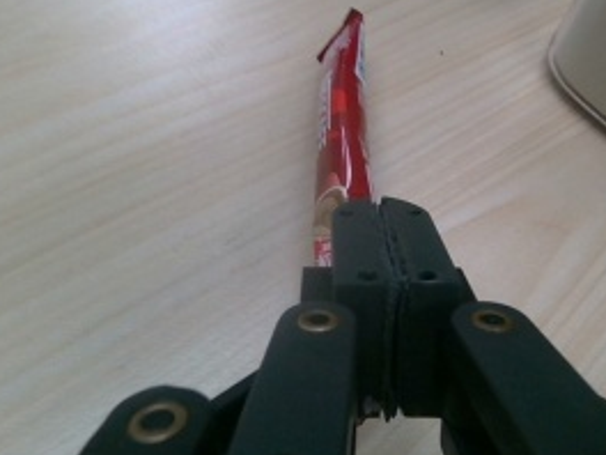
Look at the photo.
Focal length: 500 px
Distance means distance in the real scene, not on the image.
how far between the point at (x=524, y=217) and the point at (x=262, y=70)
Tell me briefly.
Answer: Straight-line distance, the point at (x=524, y=217) to the point at (x=262, y=70): 11.5cm.
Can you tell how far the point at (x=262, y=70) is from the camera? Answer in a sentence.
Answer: The point at (x=262, y=70) sits 19.9cm from the camera.
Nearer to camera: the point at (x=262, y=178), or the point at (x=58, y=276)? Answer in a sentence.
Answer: From the camera's viewpoint, the closer of the point at (x=262, y=178) and the point at (x=58, y=276) is the point at (x=58, y=276).
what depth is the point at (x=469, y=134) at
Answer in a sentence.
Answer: The depth of the point at (x=469, y=134) is 19.1cm.
